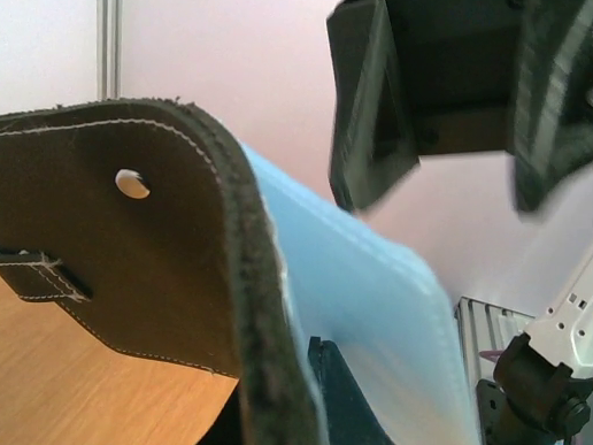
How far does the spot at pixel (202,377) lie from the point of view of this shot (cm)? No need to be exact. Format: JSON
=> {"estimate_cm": 55}
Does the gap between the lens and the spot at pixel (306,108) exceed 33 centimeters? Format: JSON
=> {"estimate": true}
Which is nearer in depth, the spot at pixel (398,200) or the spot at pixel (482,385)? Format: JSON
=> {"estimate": "spot at pixel (482,385)"}
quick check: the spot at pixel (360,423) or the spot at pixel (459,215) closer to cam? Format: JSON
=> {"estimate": "spot at pixel (360,423)"}
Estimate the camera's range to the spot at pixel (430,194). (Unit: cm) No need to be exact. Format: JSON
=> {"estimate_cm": 75}
